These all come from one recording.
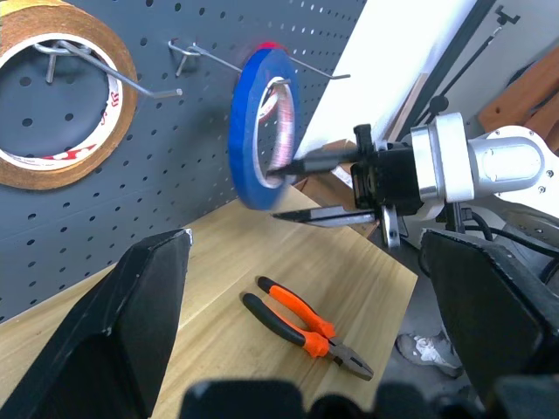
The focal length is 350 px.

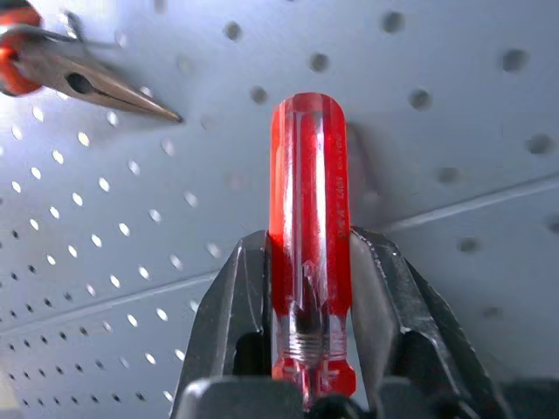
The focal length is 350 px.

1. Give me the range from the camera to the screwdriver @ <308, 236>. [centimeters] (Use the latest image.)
9.2 cm
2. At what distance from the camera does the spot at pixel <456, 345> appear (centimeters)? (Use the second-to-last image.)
8.5 cm
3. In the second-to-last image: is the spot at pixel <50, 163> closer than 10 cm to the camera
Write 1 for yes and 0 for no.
0
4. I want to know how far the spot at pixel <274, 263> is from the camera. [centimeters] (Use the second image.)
9.3 cm
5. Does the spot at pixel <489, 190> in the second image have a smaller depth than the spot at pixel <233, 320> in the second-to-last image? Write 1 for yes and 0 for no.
1
